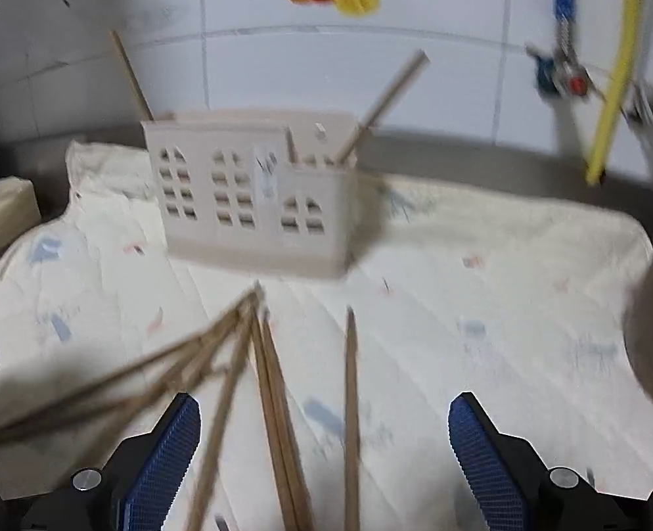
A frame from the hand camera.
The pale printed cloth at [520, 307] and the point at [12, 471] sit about 42.5 centimeters from each other.
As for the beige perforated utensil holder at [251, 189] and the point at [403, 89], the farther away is the point at [403, 89].
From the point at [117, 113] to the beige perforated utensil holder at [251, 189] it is 29.9 centimeters.
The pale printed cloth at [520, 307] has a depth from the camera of 33.6 centimeters.
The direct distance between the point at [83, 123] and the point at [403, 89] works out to 44.3 centimeters.
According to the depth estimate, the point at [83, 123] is 48.8 centimeters from the camera.
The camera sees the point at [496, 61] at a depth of 35.6 centimeters.
